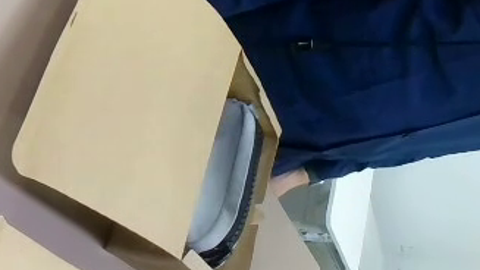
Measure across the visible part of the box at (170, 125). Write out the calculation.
Physical size ≈ 25.1 cm
Edges: (111, 248), (221, 21)
Apparent size = √((221 − 111)² + (248 − 21)²) = 252 px
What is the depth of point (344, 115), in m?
0.77
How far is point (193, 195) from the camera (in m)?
0.49
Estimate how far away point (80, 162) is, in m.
0.38
